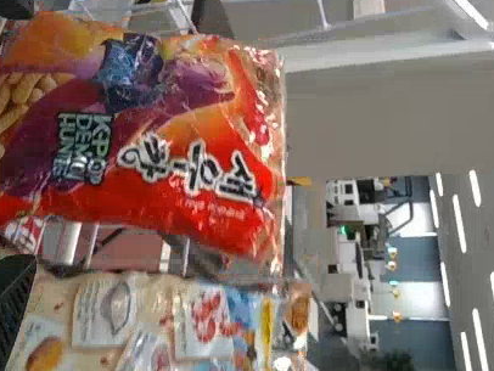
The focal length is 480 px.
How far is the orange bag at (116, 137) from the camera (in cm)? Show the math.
Physical size ≈ 12.0 cm
Edges: (110, 222), (124, 31)
Size in pixels = √((124 − 110)² + (222 − 31)²) = 192 px
Depth = focal length × physical size / size in pixels = 480 × 12.0 / 192 = 30.0 cm
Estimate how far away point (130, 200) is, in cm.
27.9
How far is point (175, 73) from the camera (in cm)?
29.8
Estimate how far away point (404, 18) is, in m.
1.738
